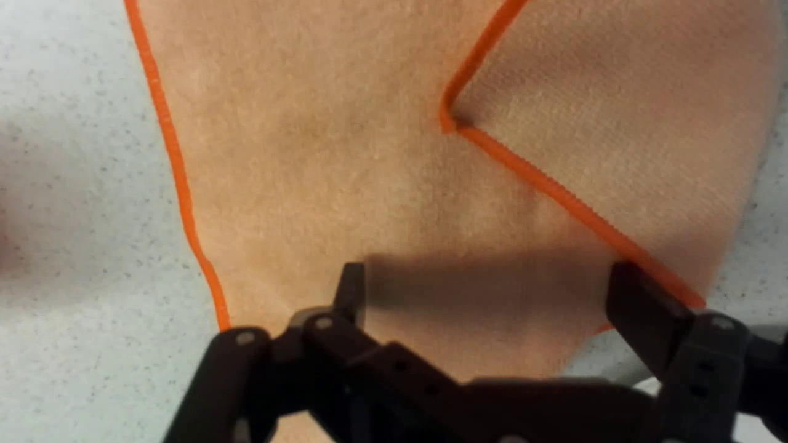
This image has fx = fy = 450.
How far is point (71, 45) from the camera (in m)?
0.152
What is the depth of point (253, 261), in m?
0.179
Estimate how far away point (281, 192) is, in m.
0.166
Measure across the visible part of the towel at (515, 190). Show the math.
Actual size ≈ 19.7 cm
Endpoints: (177, 190), (747, 190)
Size in pixels = 747 − 177 = 570 px
